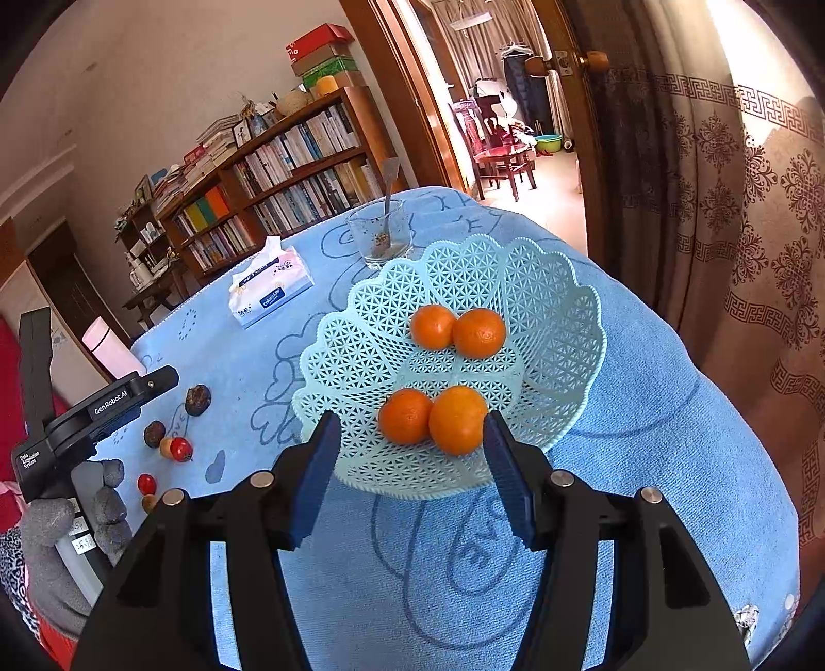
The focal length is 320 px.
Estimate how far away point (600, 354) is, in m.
0.14
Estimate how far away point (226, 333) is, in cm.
44.0
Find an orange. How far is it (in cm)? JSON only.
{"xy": [459, 409], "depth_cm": 18.1}
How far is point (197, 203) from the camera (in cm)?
152.6
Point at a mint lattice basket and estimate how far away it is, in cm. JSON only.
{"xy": [362, 357], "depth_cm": 27.1}
